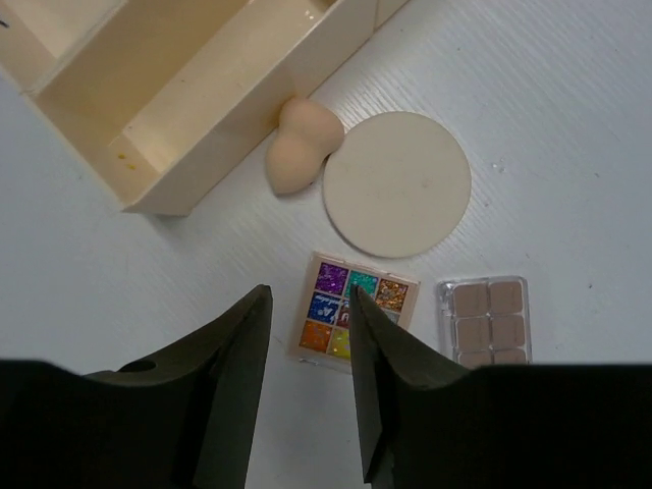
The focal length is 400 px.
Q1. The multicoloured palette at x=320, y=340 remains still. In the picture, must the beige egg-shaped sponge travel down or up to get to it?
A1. down

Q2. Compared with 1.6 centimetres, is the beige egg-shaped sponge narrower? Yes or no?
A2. no

